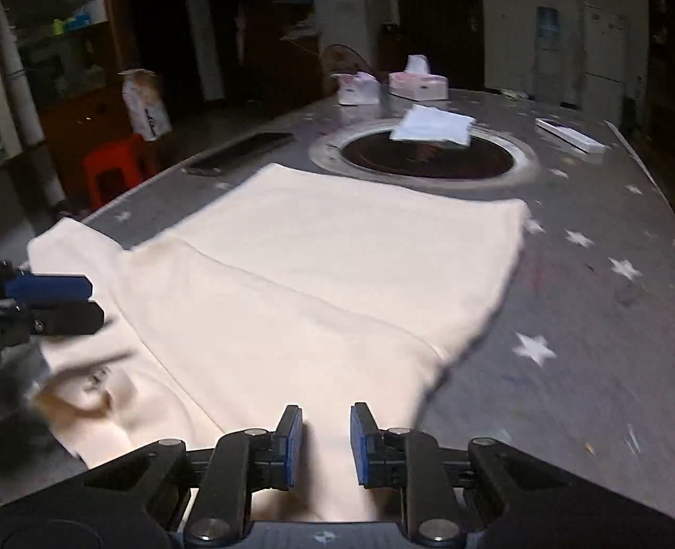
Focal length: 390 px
With the star-print table at column 587, row 325 as zero, what's the depth of the spot at pixel column 354, row 14 in feet? Return JSON. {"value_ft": 10.7}
Distance from camera to the spot at pixel column 563, row 92: does it exceed 20 feet? Return JSON. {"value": false}
Depth ordering question: the spot at pixel column 280, row 402 in front of the spot at pixel column 601, row 67 relative to the camera? Return JSON. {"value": true}
Estimate the distance between the camera and the spot at pixel column 567, row 87. Answer in feet. Return JSON. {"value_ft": 11.5}
Please report the distance between the lens and the spot at pixel column 401, row 91. Answer in feet. Return JSON. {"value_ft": 2.7}
Can you tell if the spot at pixel column 69, row 31 is more than 2 feet away from the camera? Return JSON. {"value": true}
